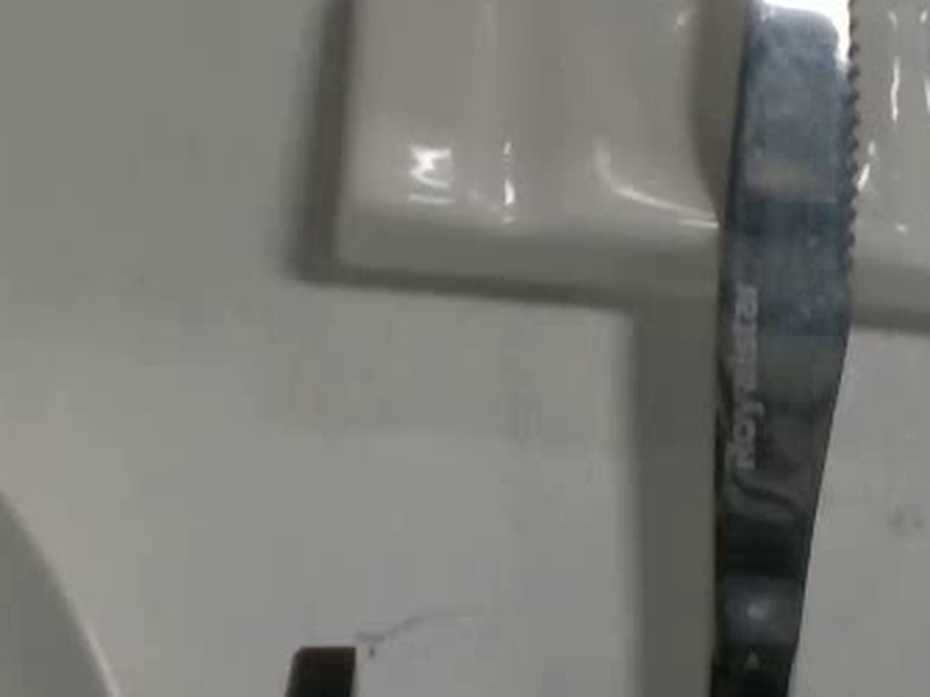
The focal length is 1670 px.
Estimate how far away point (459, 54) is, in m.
0.226
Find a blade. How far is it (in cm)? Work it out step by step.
Position in the image: (789, 201)
Opposite edges: (721, 358), (843, 362)
Span in the image = sqrt((843 - 721)^2 + (362 - 358)^2) = 122 px
True span: about 1.7 cm
Distance from the camera = focal length * true span / span in the image = 1670 * 1.7 / 122 = 23.3 cm
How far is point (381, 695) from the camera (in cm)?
22.9
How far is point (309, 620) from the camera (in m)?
0.229
